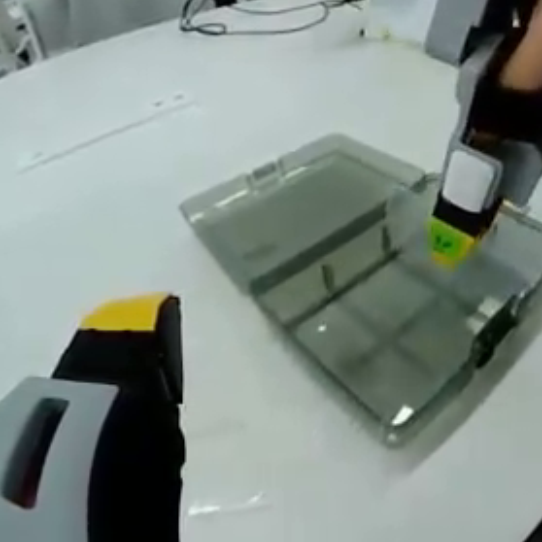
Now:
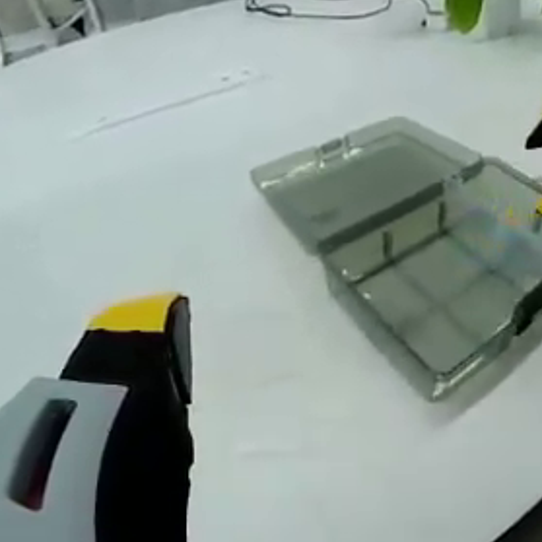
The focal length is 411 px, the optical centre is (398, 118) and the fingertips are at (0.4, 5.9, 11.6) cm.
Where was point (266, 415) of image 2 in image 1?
[214, 472]
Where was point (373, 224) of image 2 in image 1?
[313, 256]
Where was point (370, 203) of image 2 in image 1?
[307, 232]
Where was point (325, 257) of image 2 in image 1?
[258, 298]
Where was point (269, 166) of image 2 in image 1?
[199, 198]
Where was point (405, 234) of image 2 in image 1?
[346, 264]
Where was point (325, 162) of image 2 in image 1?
[258, 189]
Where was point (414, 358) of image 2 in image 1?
[361, 406]
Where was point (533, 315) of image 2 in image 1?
[495, 345]
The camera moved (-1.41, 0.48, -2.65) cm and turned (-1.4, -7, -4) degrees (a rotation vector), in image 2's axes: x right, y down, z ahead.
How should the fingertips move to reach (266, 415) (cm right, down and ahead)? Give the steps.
In image 1: (214, 472)
Lens distortion: too large to triangulate
Depth ~ 17.3 cm
Right of the camera ~ -7.3 cm
Down from the camera ~ 16.3 cm
From the fingertips = (right, down, depth) - fingertips = (-7.3, 16.3, 17.3) - (0.4, 5.9, 11.6) = (-7.7, 10.4, 5.7) cm
Between the fingers? no
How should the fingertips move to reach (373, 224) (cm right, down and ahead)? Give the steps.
In image 1: (313, 256)
Lens distortion: too large to triangulate
Depth ~ 26.7 cm
Right of the camera ~ -1.7 cm
Down from the camera ~ 7.1 cm
From the fingertips = (right, down, depth) - fingertips = (-1.7, 7.1, 26.7) - (0.4, 5.9, 11.6) = (-2.1, 1.2, 15.1) cm
Between the fingers? no
